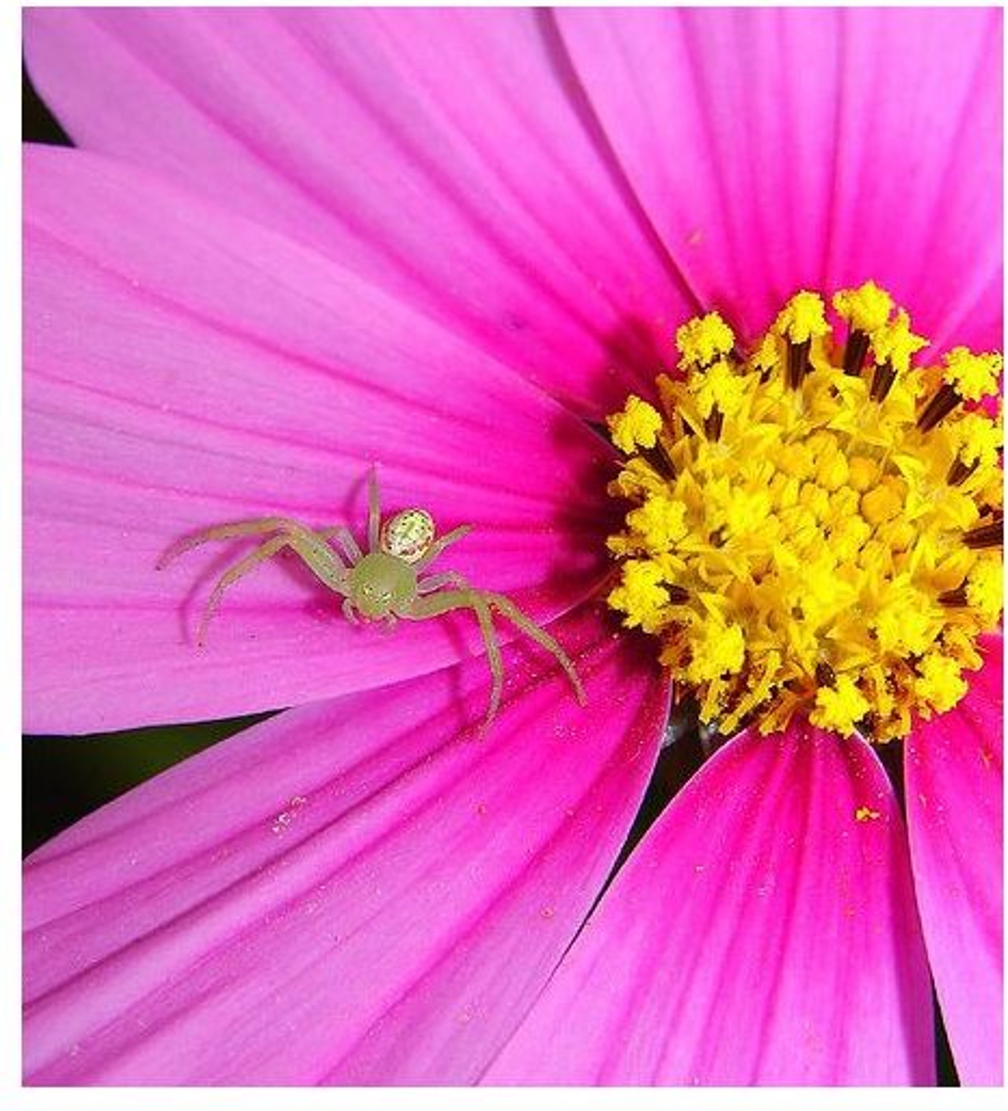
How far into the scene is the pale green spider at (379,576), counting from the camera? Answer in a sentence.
I'd estimate 3in.
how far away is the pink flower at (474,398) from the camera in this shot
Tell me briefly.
3in or so.
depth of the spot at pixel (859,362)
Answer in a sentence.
I'd estimate 3in.
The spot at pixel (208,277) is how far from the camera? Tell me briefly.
3in or so.
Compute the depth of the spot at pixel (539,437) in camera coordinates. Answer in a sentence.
It's 3in away.
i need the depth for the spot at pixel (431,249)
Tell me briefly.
Estimated at 3in.
